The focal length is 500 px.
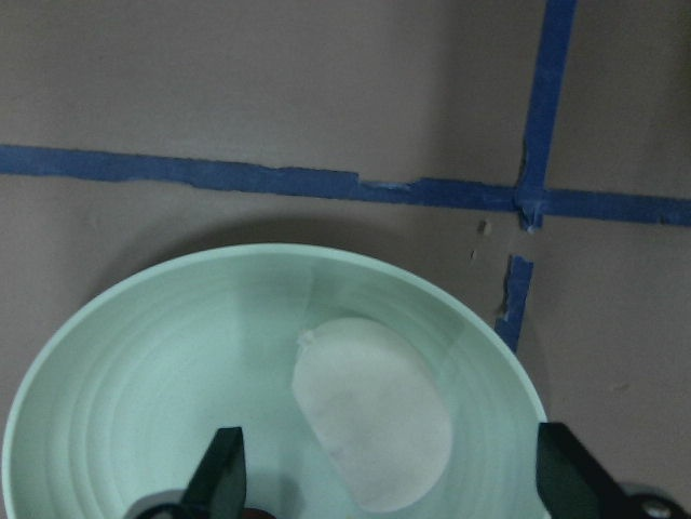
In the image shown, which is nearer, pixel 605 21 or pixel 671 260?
pixel 605 21

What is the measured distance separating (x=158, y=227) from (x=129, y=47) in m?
0.060

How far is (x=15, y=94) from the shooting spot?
0.546 feet

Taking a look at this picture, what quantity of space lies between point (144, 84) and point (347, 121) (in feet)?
0.225

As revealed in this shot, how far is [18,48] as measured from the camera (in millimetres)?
163

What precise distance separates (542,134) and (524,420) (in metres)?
0.102

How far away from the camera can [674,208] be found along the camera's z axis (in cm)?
18.4

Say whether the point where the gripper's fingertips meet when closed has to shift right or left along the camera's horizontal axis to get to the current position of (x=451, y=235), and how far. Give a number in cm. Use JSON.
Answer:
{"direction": "right", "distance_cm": 2.6}

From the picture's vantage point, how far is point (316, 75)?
16.8cm

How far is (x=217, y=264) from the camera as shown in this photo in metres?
0.167

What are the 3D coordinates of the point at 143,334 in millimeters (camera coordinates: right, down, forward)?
(-74, 26, 181)

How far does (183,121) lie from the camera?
0.170m

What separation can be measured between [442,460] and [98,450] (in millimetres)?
131

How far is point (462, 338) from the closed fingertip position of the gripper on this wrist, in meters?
0.043

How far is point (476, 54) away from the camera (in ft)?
0.549

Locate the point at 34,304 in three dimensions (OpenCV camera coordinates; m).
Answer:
(-0.118, 0.016, 0.187)

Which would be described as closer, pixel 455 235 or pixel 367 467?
pixel 367 467

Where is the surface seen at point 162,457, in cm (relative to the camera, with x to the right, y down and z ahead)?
(-7.4, 7.9, 20.0)

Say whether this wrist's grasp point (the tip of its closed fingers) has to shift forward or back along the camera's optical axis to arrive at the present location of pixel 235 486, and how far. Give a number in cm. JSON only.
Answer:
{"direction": "back", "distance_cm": 2.4}

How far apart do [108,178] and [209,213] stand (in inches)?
1.43

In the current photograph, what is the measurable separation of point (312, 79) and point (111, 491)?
177mm

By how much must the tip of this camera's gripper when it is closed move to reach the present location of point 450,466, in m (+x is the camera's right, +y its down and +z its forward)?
(0.029, 0.026, 0.044)

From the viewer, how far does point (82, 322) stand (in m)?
0.161

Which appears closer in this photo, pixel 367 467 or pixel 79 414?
pixel 367 467

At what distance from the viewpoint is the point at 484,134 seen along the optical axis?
175 mm
